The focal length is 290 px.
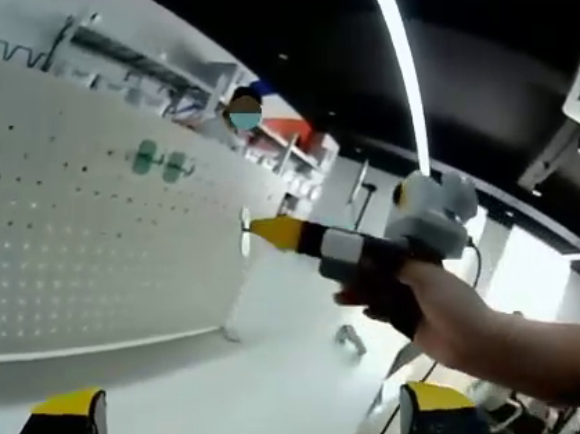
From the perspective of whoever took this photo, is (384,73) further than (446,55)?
Yes

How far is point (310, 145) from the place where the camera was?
198.26 inches

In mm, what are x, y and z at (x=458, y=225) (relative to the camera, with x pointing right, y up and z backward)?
(145, -3, -222)

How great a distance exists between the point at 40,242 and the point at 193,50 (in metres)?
3.208

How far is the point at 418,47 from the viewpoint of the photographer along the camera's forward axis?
2212 millimetres

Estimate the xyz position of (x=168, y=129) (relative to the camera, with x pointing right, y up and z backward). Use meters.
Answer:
(-0.156, 0.120, -0.353)

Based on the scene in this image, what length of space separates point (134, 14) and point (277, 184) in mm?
2766

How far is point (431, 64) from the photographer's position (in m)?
2.359

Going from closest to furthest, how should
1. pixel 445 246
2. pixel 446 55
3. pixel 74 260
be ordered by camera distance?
1. pixel 445 246
2. pixel 74 260
3. pixel 446 55

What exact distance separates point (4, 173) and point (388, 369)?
3.243 feet

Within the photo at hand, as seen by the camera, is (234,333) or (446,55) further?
(446,55)

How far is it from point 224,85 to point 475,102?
2630mm

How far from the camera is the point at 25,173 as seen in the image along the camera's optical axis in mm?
213

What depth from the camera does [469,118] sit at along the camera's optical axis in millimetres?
2911

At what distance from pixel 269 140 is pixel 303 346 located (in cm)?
349.5

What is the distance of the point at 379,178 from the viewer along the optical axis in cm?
575.0

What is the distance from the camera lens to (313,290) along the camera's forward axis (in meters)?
1.340

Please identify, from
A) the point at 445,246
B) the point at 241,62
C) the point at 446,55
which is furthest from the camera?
the point at 241,62

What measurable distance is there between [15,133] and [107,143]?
4.51 inches

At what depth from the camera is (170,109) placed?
278.4 cm

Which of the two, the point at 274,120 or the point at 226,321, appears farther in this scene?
the point at 274,120

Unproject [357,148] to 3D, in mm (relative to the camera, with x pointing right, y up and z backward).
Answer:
(1327, 1336, -5515)

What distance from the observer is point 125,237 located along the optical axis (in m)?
0.354
